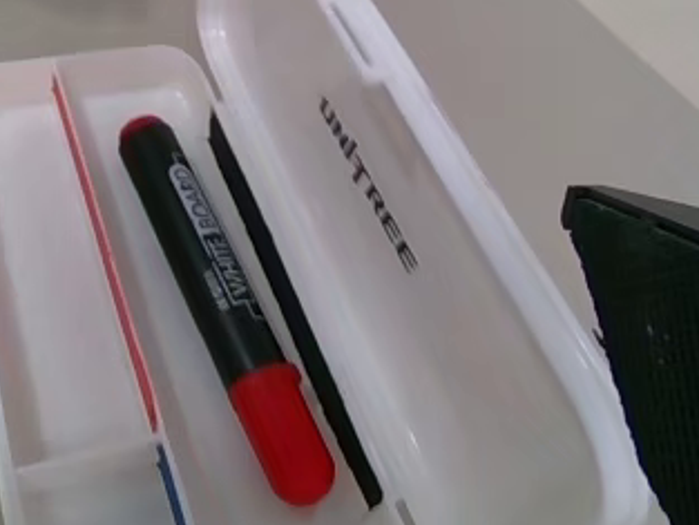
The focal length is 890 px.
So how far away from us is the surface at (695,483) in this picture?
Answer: 8.5 cm.
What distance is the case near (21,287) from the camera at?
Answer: 26.0 cm.
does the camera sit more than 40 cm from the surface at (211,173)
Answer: Nope.
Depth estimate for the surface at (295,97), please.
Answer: 24.8 cm.
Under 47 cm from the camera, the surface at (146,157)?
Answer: Yep.
